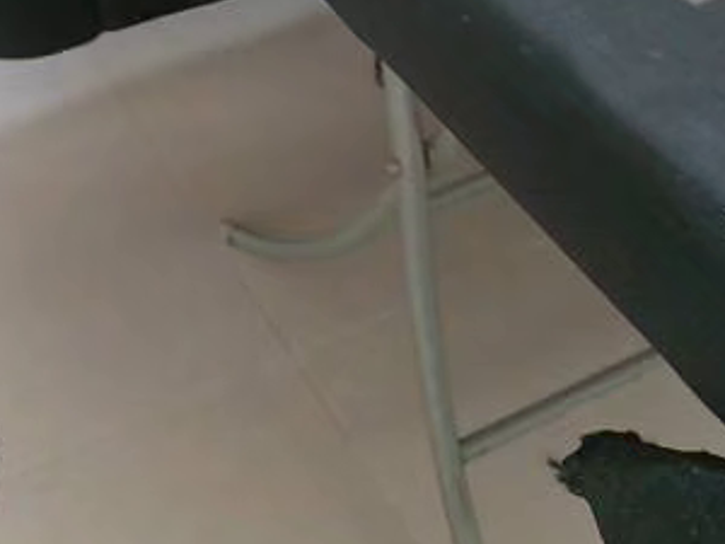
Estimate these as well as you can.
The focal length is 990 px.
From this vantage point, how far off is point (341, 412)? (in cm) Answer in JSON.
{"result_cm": 86}
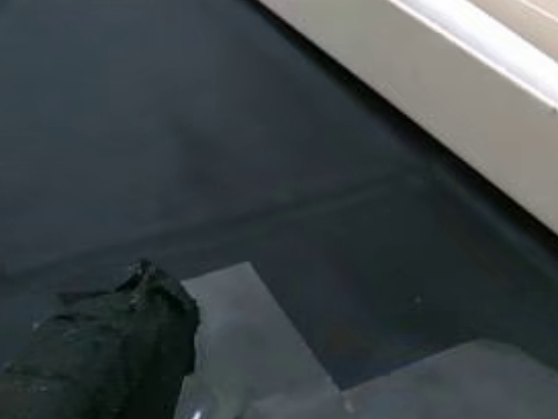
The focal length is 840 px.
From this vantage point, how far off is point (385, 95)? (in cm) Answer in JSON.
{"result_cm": 28}
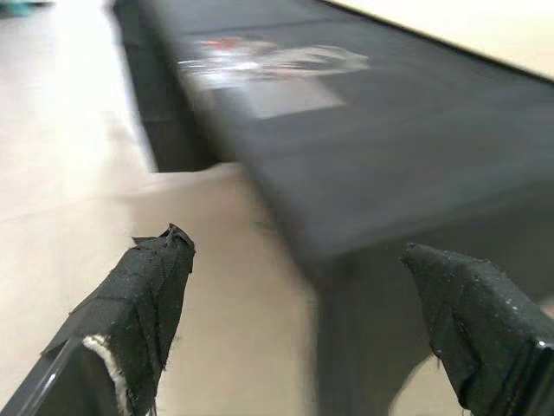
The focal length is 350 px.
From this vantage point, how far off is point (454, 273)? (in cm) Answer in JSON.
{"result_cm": 8}
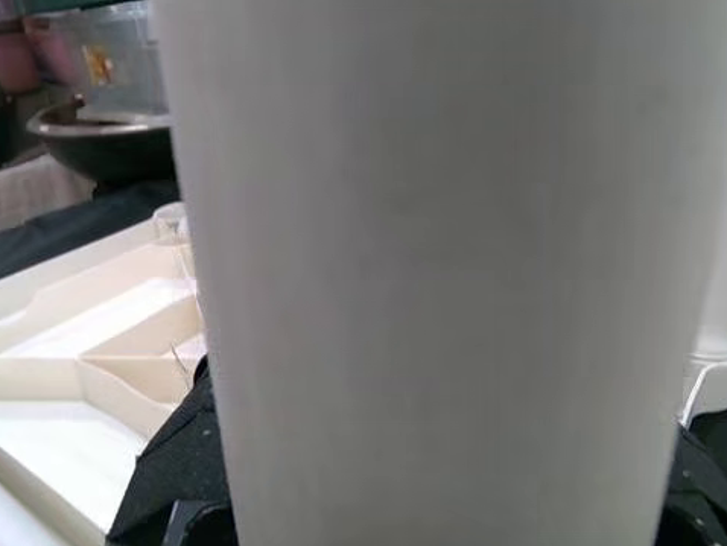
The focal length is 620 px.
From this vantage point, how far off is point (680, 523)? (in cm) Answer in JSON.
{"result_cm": 6}
